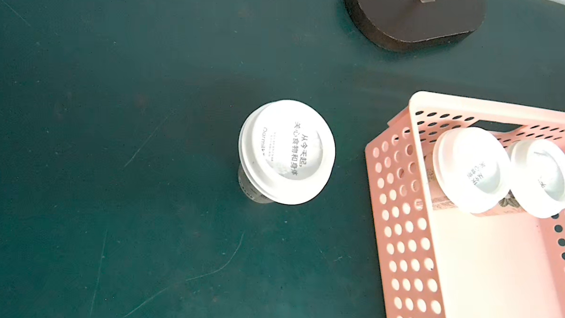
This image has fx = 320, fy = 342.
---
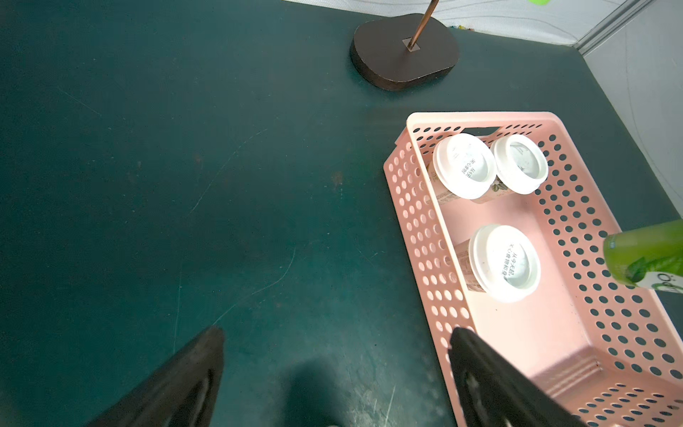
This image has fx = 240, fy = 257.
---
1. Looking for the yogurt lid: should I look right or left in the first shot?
right
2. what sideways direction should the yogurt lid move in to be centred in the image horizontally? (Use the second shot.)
left
